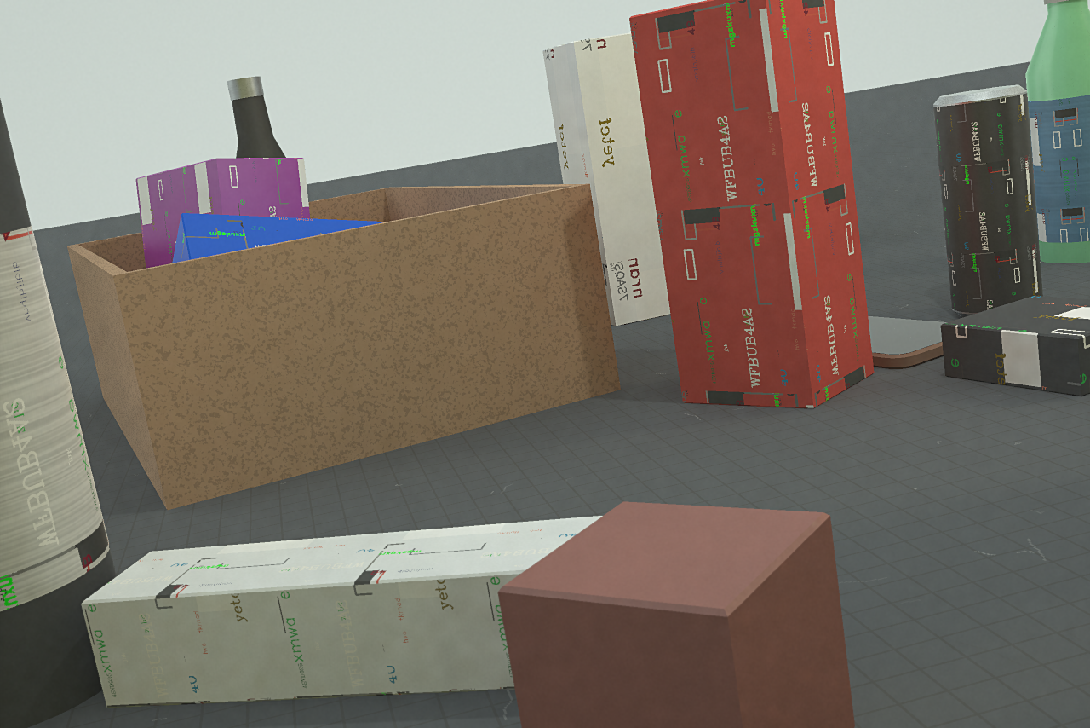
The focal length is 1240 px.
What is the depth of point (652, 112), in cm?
63.2
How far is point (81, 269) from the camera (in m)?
0.839
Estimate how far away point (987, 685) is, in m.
0.330
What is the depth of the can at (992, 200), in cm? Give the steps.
Physical size ~ 5.2 cm
Edges: (942, 205), (1035, 196)
Size in the image = sqrt((1035 - 942)**2 + (205 - 196)**2) = 93 px
Depth = focal length * physical size / size in the image = 1240 * 5.2 / 93 = 69.3 cm
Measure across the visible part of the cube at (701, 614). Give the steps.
Physical size ~ 8.5 cm
Edges: (501, 614), (841, 614)
Size in the image = 841 - 501 = 340 px
